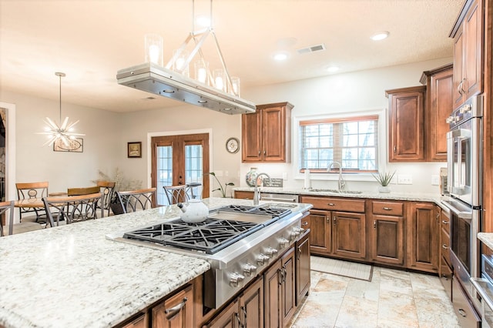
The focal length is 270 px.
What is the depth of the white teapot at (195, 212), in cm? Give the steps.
Edge pixels: (177, 206), (208, 206)
True span ≈ 19.8 cm
Span in the image = 208 − 177 = 31 px
Distance from the camera = focal length × true span ÷ span in the image = 270 × 19.8 ÷ 31 = 172.5 cm
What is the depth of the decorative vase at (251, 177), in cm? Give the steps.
Edge pixels: (254, 167), (249, 186)
True span ≈ 35.0 cm
Span in the image = √((254 − 249)² + (186 − 167)²) = 20 px
Distance from the camera = focal length × true span ÷ span in the image = 270 × 35.0 ÷ 20 = 472.5 cm
